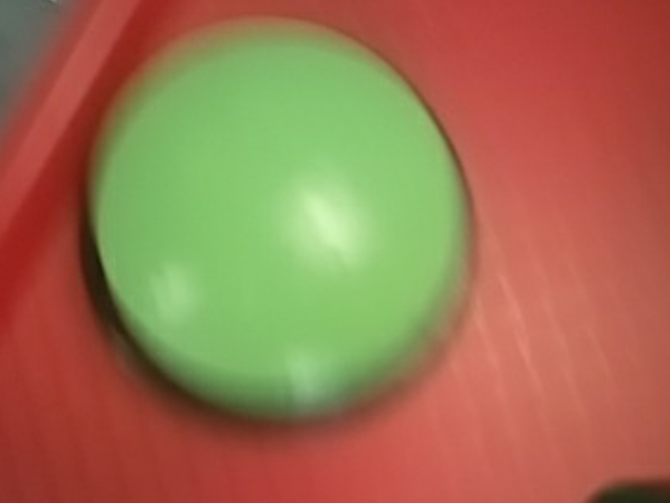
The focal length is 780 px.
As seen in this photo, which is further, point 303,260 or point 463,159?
point 463,159

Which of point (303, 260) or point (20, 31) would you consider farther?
point (20, 31)

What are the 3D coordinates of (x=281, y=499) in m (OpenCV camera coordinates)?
(-0.012, 0.056, 0.173)

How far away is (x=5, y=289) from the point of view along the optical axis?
16.9 centimetres

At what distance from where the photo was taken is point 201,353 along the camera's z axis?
148 mm

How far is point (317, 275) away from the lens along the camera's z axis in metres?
0.151

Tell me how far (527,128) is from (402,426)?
0.259ft

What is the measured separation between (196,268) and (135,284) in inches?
0.49

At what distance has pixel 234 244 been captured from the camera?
0.498 feet

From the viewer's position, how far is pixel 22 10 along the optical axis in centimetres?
19.5

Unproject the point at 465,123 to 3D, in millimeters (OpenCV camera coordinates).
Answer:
(32, -31, 195)

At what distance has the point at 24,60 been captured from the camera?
0.633 ft

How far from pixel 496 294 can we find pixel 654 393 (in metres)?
0.045

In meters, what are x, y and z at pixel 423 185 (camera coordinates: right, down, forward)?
(0.017, -0.013, 0.157)

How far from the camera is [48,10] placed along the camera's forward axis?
0.642ft

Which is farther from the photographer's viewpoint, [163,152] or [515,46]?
[515,46]

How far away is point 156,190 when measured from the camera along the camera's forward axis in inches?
6.06

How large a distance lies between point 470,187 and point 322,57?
0.169 feet

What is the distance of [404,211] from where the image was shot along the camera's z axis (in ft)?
0.510

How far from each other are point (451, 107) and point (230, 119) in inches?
2.48
